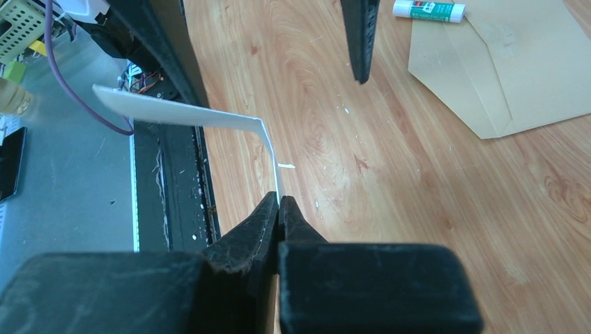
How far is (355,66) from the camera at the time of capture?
15.8 cm

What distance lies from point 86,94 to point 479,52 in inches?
27.77

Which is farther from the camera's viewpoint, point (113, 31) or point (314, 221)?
point (113, 31)

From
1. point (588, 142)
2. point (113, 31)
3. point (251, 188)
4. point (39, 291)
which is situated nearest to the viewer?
point (39, 291)

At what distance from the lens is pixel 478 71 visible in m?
0.33

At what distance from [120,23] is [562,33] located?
1.841 feet

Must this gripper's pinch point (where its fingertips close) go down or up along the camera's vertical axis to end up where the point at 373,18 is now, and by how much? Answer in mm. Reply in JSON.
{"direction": "up", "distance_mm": 86}

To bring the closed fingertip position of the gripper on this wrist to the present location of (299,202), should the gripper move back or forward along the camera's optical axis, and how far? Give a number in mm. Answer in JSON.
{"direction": "forward", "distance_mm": 218}

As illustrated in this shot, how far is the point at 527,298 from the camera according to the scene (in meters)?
0.26

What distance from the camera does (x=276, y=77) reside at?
44.3 centimetres

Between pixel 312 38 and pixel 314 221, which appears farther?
pixel 312 38

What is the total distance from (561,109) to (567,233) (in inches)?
4.75

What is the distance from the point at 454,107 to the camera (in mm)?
329

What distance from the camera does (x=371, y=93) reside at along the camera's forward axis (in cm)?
37.6

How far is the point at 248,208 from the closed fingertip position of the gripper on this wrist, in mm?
251

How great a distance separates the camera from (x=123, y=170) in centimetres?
50.4

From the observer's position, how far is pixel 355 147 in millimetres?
362

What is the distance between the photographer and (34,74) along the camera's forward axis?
0.74 metres

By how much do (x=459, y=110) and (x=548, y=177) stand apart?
103mm

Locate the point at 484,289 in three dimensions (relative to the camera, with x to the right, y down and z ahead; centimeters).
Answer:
(17.7, 11.4, 27.2)

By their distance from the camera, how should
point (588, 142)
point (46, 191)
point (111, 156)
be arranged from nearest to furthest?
point (588, 142) → point (111, 156) → point (46, 191)

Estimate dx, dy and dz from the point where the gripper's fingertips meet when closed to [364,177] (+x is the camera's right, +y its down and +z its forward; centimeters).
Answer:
(9.0, -0.4, 19.7)

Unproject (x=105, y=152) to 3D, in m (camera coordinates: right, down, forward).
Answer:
(-0.338, -0.023, 0.537)

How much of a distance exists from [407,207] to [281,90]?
0.772ft

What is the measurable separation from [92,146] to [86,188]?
3.31 inches

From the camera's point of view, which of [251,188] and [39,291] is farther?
[251,188]

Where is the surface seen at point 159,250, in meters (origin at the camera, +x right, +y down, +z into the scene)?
(-0.189, 0.121, 0.423)
